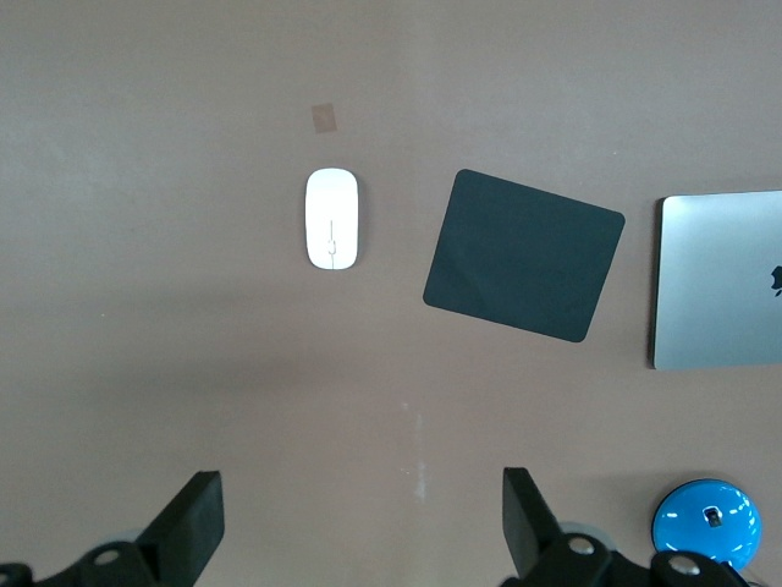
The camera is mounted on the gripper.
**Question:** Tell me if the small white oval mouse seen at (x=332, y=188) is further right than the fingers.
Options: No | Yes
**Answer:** No

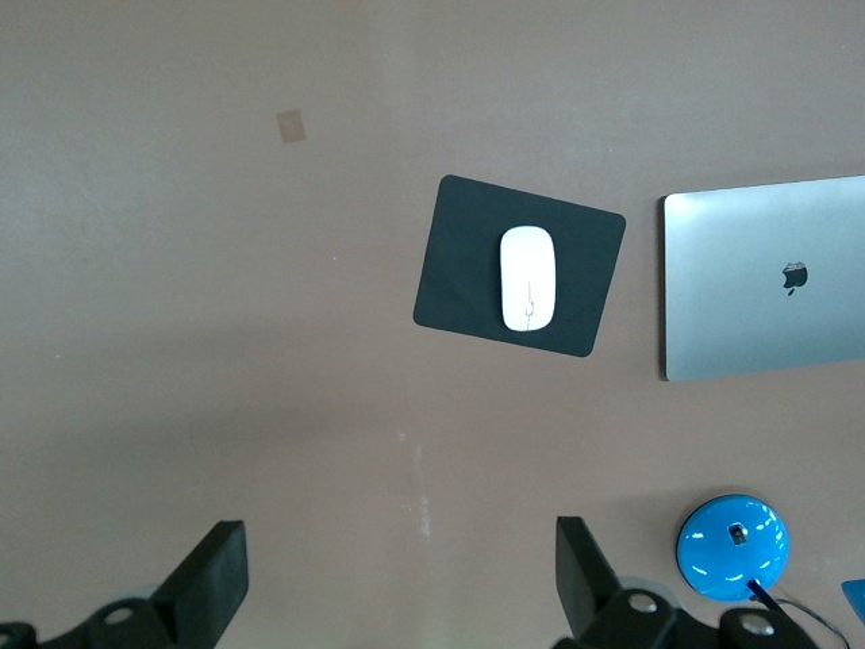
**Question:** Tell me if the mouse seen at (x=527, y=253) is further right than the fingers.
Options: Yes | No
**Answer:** Yes

